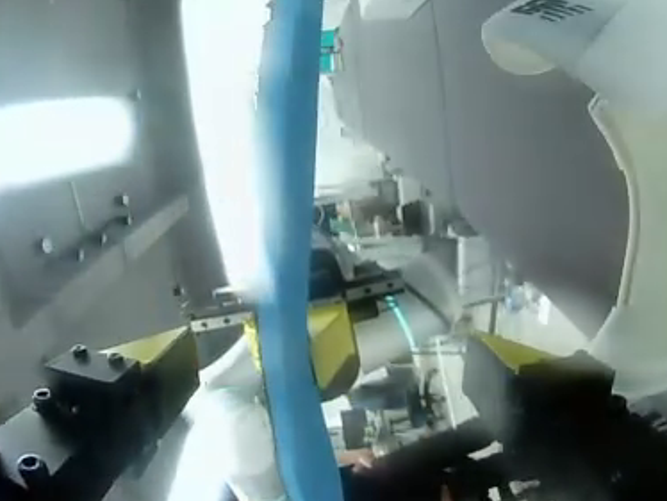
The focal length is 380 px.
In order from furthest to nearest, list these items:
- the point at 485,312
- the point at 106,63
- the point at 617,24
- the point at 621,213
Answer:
the point at 106,63, the point at 485,312, the point at 621,213, the point at 617,24

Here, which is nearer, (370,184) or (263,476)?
(263,476)

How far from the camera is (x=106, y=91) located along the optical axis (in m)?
3.034

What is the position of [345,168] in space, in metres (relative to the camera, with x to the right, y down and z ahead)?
(0.131, -0.942, 4.268)

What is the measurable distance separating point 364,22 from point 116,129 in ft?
9.577

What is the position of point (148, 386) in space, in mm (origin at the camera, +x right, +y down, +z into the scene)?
(-44, 34, 80)

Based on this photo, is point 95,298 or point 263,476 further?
point 95,298

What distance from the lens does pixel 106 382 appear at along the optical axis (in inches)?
2.58

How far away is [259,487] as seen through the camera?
2.089 ft

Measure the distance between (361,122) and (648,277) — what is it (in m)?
1.777

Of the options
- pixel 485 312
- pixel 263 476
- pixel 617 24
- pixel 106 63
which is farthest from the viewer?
pixel 106 63

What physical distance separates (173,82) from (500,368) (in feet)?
15.661

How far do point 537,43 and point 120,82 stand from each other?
14.233 feet

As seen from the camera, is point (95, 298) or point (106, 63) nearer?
point (95, 298)

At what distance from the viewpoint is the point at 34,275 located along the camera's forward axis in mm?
2004

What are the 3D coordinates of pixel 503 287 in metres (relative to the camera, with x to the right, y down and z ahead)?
(0.982, 0.239, 2.028)

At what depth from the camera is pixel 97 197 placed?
2885 millimetres

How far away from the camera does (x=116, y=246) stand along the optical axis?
279.5cm

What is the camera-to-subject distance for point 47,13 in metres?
1.915

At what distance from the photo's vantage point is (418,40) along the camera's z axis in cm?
63.6

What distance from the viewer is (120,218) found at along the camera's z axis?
3271mm

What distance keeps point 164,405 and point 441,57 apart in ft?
2.044

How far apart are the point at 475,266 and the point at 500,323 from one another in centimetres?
54.1
